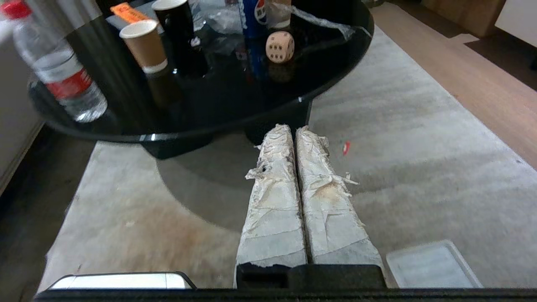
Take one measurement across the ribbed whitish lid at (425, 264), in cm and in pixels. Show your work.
Physical size ≈ 19.3 cm
Edge pixels: (388, 265), (467, 263)
Apparent size = √((467 − 388)² + (265 − 263)²) = 79 px
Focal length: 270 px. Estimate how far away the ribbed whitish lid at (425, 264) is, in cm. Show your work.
Distance from the camera = focal length × physical size / apparent size = 270 × 19.3 / 79 = 66.0 cm
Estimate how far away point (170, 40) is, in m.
0.726
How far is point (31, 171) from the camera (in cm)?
109.0
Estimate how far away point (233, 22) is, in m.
0.722
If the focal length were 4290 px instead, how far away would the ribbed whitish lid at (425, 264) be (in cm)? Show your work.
Distance from the camera = focal length × physical size / apparent size = 4290 × 19.3 / 79 = 1048.1 cm
